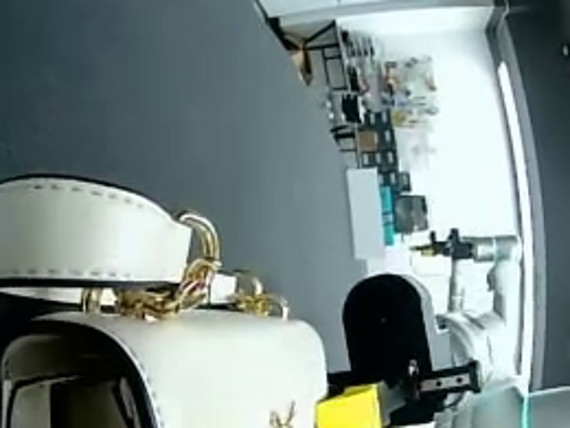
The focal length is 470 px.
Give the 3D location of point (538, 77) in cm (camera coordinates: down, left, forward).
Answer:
(-165.5, -300.0, 466.5)

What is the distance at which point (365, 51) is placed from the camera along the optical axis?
17.649 ft

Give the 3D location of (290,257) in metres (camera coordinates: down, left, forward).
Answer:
(0.044, -0.006, 0.471)

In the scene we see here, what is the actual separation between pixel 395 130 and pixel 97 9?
5.440 meters

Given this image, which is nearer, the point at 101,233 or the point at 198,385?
the point at 101,233

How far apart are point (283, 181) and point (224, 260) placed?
21.5 centimetres

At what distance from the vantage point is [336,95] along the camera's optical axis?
5.290 m

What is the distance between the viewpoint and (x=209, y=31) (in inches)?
12.01

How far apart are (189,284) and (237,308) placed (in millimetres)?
146

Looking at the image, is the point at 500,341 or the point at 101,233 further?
the point at 500,341

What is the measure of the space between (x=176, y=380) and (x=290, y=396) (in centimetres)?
9.4

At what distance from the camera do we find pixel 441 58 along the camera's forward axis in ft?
17.463

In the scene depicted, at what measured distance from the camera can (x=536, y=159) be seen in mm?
4832

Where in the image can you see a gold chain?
(185, 297)

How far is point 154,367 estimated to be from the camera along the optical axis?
96 millimetres

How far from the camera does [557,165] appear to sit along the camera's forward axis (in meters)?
4.598

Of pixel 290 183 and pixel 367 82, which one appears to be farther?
pixel 367 82

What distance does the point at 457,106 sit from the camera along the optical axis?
208.39 inches
